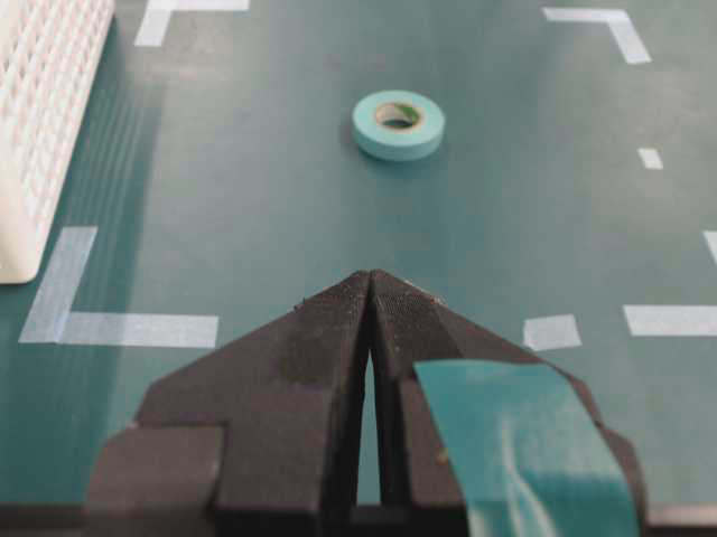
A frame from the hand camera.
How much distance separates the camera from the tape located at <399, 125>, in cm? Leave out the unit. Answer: 42.6
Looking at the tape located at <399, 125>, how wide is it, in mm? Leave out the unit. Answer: 52
